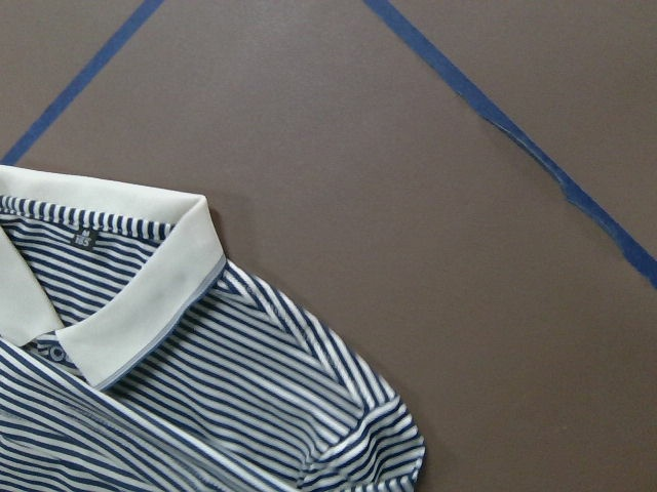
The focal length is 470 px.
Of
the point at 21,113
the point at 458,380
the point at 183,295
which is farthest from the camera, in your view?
the point at 21,113

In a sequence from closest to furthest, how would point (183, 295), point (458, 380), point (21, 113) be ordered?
point (458, 380) → point (183, 295) → point (21, 113)

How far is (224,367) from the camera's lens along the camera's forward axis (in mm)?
277

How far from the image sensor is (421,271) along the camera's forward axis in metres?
0.264

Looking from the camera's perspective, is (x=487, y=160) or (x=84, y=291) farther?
(x=84, y=291)

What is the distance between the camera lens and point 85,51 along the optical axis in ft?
1.001

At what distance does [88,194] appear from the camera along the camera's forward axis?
0.954 feet

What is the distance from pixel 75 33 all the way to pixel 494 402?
34.1 cm

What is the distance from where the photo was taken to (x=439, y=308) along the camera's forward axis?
0.262 m

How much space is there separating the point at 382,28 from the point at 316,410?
22.0cm

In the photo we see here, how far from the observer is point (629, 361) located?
0.244 metres

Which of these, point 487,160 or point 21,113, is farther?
point 21,113

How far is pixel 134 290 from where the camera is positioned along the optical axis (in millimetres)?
284

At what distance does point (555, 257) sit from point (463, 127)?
0.086m

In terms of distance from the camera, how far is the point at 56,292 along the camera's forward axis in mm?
295

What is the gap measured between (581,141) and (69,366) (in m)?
0.321

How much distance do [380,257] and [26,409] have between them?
231 mm

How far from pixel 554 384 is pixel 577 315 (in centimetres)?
3.9

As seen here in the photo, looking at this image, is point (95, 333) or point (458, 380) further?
point (95, 333)

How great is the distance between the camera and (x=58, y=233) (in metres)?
0.296

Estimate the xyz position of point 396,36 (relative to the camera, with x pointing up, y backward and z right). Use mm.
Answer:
(119, -270, 38)

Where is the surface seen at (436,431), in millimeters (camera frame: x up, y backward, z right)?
(-102, -259, 58)

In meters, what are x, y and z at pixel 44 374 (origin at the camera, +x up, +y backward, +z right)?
(-0.078, -0.283, -0.170)
